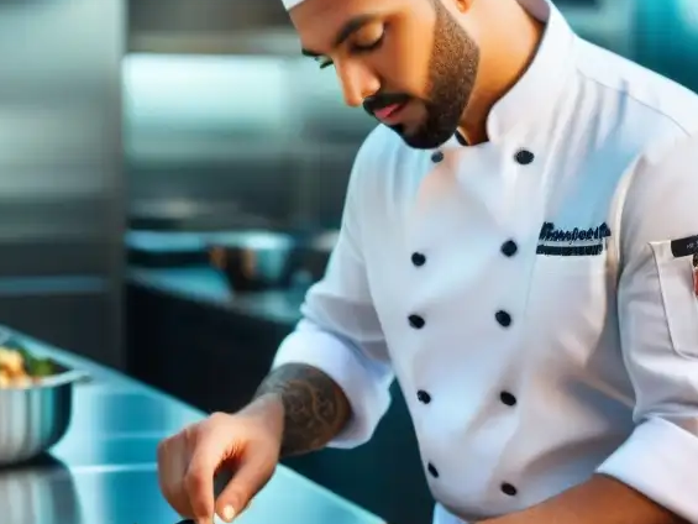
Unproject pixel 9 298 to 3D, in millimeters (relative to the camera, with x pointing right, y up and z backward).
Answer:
(-1161, -124, -5738)

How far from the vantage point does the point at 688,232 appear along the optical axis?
6.15 ft

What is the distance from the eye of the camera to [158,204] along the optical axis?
622 centimetres

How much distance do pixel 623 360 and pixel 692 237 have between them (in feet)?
0.61

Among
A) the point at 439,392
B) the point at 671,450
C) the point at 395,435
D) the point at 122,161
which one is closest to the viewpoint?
the point at 671,450

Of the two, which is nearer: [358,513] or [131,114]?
[358,513]

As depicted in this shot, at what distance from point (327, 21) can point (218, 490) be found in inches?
23.0

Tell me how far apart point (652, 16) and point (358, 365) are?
2689 millimetres

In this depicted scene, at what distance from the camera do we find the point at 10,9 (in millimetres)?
5692

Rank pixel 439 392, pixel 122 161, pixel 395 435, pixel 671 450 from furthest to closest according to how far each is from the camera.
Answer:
pixel 122 161
pixel 395 435
pixel 439 392
pixel 671 450

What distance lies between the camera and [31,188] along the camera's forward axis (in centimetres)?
578

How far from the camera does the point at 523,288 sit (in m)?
2.03

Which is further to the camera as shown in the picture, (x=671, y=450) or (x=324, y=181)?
(x=324, y=181)

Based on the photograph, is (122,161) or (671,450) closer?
(671,450)

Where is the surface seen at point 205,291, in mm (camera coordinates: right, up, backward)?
(-466, -95, -5471)

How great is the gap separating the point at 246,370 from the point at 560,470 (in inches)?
121

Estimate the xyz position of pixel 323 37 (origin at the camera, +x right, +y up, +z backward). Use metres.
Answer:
(-0.03, 0.25, -1.90)

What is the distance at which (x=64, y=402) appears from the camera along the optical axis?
263cm

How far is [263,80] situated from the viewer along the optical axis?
6.29 meters

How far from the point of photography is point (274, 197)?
635 centimetres

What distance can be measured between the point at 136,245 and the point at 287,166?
25.4 inches

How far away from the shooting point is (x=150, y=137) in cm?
617

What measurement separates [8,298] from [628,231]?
13.4ft
